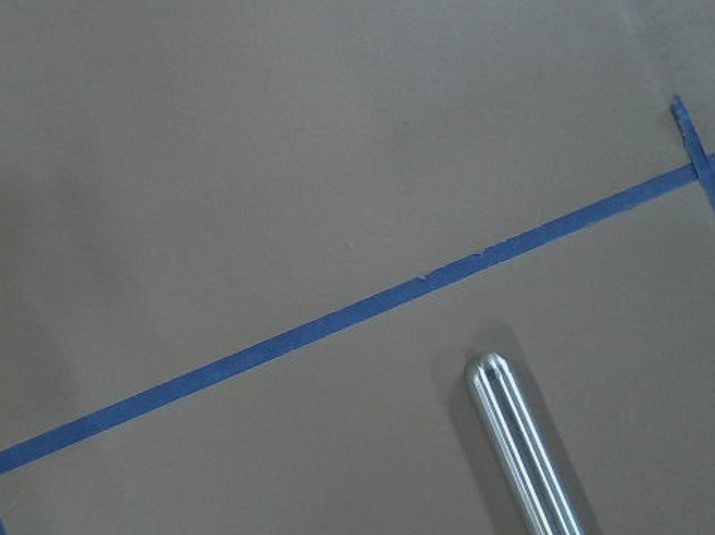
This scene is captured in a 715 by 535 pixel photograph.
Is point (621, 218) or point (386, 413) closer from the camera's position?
point (386, 413)

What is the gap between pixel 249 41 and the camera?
1.174 feet

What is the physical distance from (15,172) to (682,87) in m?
0.35

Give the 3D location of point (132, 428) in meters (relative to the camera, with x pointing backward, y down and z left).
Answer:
(-0.325, 0.077, 0.107)

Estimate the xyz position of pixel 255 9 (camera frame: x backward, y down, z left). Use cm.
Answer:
(-36.0, -13.3, 5.3)

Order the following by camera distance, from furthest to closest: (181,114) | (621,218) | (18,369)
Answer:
(621,218) → (181,114) → (18,369)

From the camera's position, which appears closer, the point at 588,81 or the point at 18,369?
the point at 18,369

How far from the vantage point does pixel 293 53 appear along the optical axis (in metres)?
0.36

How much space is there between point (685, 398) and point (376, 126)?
0.21 meters

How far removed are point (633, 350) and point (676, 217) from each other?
0.08m

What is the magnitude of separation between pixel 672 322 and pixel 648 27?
0.529ft

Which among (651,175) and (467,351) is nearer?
(467,351)

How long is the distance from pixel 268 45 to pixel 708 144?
0.24 meters

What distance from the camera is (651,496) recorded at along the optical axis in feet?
1.17

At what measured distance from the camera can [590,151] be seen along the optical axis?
0.38 m

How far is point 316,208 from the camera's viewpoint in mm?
352

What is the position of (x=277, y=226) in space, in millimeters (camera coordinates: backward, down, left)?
(-348, -21, 40)

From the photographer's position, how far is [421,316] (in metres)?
0.35

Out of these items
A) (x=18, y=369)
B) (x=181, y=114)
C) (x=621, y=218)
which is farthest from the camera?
(x=621, y=218)

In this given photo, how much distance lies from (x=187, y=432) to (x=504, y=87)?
0.790 ft

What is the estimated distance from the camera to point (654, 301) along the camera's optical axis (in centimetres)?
37.2

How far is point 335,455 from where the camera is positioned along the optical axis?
1.107ft

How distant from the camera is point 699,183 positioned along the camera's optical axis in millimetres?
384
